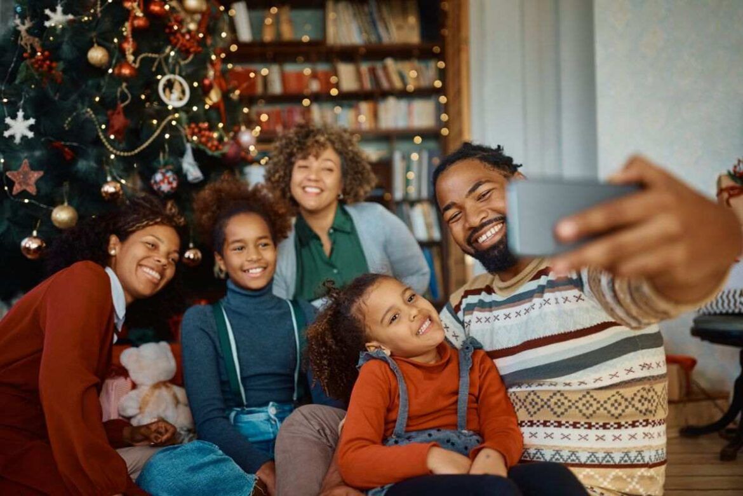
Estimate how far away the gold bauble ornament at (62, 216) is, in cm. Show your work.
Endpoints: (50, 216), (78, 216)
True span ≈ 10.4 cm
Span in the image = 78 − 50 = 28 px
Focal length ≈ 680 px
Depth = focal length × true span ÷ span in the image = 680 × 10.4 ÷ 28 = 252.6 cm
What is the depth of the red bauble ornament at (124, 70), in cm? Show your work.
Endpoints: (113, 69), (136, 69)
True span ≈ 9.2 cm
Span in the image = 136 − 113 = 23 px
Depth = focal length × true span ÷ span in the image = 680 × 9.2 ÷ 23 = 272.0 cm
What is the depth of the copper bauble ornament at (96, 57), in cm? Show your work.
Endpoints: (97, 44), (97, 67)
True span ≈ 9.1 cm
Span in the image = 67 − 44 = 23 px
Depth = focal length × true span ÷ span in the image = 680 × 9.1 ÷ 23 = 269.0 cm
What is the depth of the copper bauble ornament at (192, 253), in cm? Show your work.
Endpoints: (198, 248), (186, 265)
True span ≈ 8.0 cm
Span in the image = √((198 − 186)² + (265 − 248)²) = 21 px
Depth = focal length × true span ÷ span in the image = 680 × 8.0 ÷ 21 = 259.0 cm
